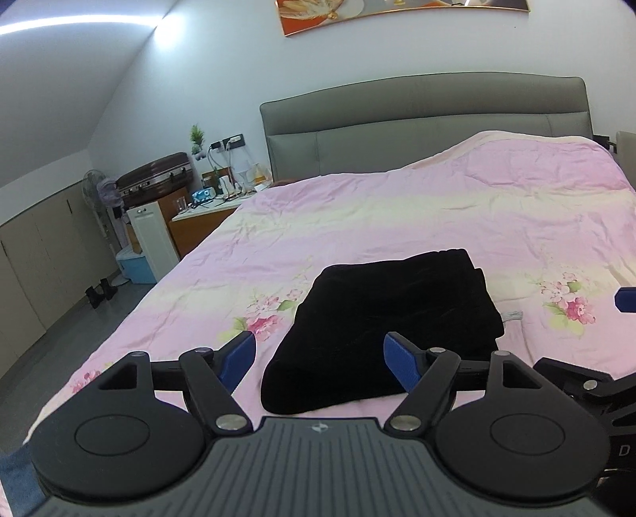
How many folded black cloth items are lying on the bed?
There is one folded black cloth item on the bed.
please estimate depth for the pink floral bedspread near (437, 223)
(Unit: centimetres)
76.9
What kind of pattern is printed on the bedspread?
It has a pattern of flowers with green leaves.
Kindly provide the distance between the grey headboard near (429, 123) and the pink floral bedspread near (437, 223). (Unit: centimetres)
82.5
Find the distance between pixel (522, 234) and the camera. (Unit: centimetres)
62.2
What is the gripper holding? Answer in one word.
Nothing
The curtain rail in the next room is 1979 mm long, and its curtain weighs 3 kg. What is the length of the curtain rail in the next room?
1979 mm
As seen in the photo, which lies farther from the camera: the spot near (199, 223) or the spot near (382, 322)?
spot near (199, 223)
